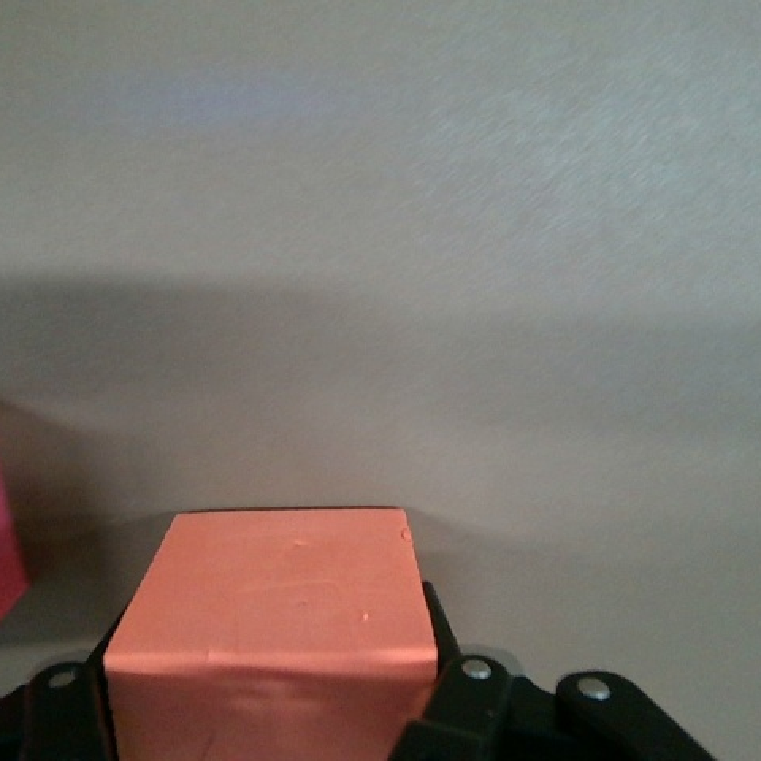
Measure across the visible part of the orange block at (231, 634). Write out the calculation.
True size ≈ 5.9 cm
Edge pixels: (114, 634), (432, 634)
Size in the image = 432 - 114 = 318 px
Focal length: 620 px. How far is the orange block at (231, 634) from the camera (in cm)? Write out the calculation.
Distance from the camera = focal length × true size / size in the image = 620 × 5.9 / 318 = 11.5 cm
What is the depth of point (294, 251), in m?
0.154
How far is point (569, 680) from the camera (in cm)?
10.8
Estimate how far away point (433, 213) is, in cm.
15.1
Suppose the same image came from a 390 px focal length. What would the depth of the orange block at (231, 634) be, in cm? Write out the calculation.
Distance from the camera = focal length × true size / size in the image = 390 × 5.9 / 318 = 7.2 cm
